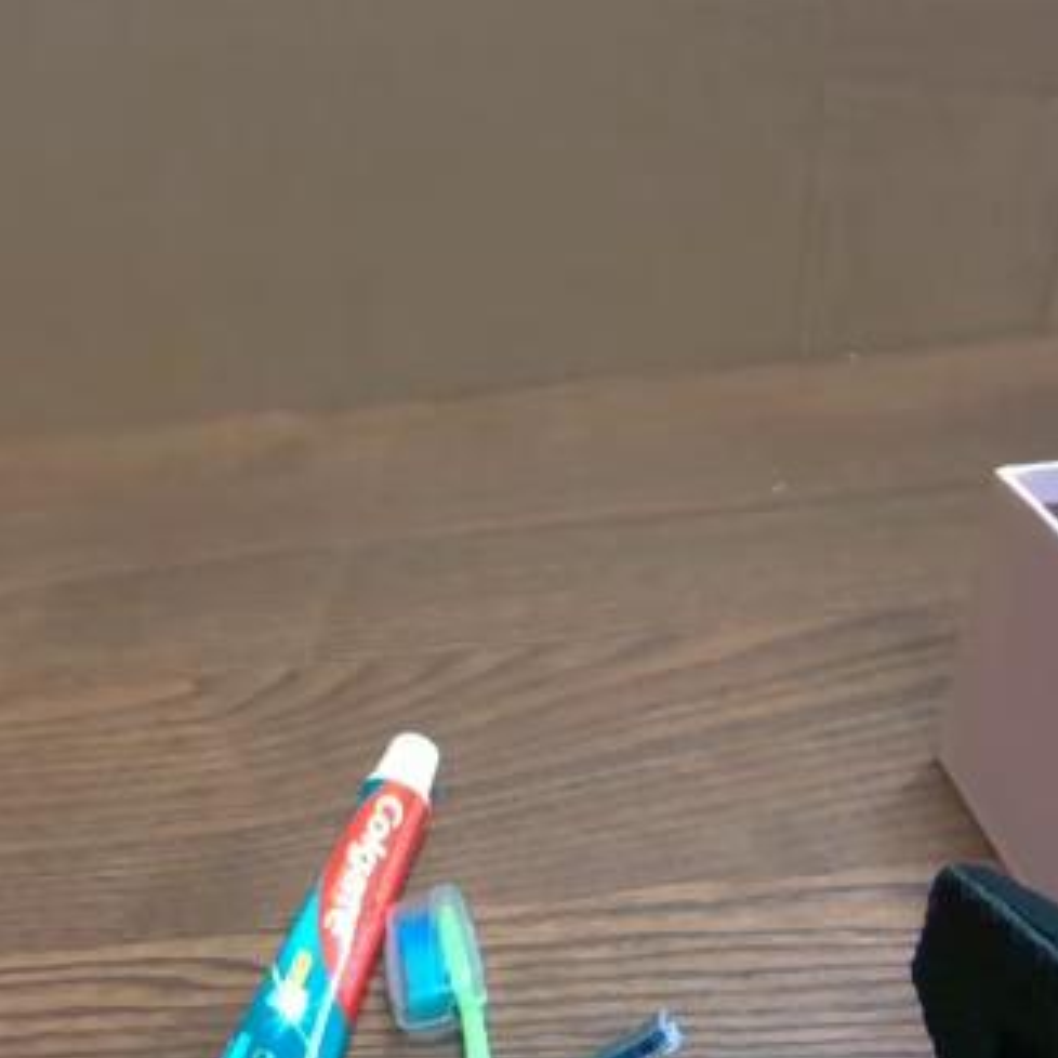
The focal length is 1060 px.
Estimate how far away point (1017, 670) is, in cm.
27.8
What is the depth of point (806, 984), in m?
0.267
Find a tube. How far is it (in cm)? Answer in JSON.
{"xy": [296, 1030], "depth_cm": 25.3}
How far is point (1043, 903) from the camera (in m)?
0.083
